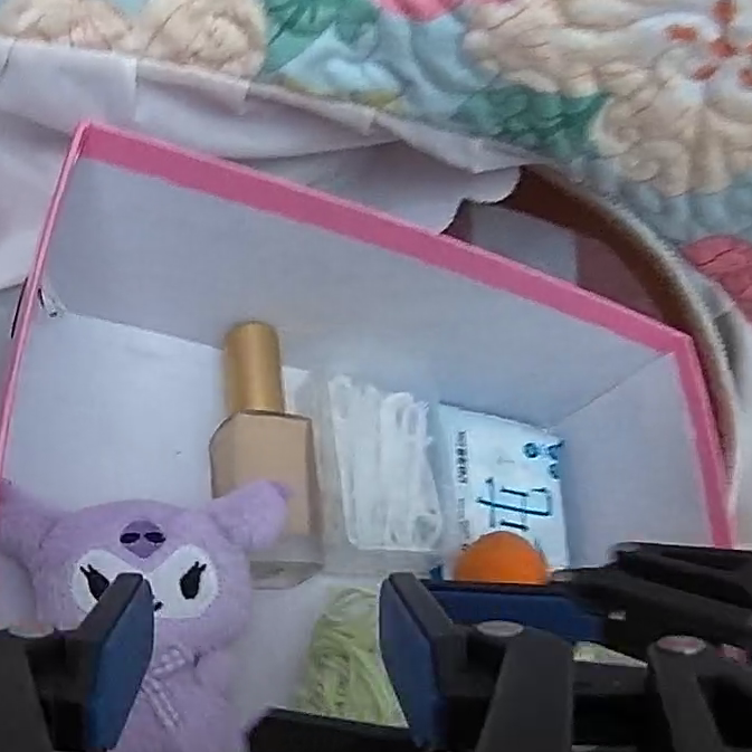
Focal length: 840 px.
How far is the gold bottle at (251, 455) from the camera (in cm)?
32.9
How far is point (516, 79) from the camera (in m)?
0.282
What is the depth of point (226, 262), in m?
0.318
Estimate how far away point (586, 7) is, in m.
0.243
